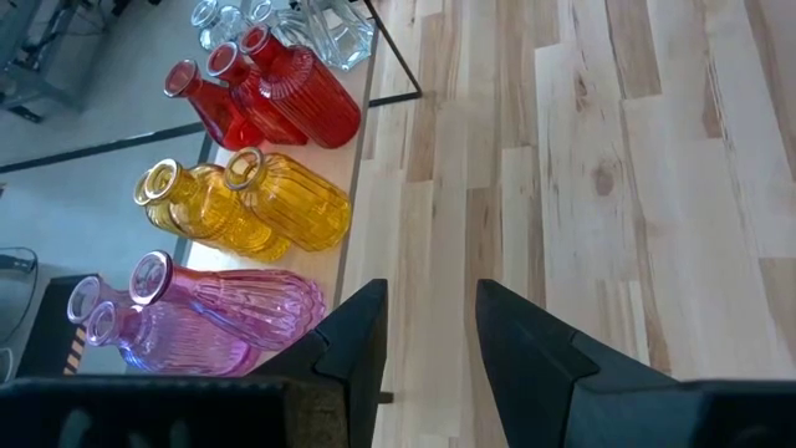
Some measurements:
Quick one: tapping the red vase at [302, 88] to move it nearer the pink vase at [169, 342]. right or left side, as seen in the image? Answer: Right.
To slide the pink vase at [169, 342] toward the yellow vase at [294, 199], which way should I push it, left or right, from the camera's view? Answer: Right.
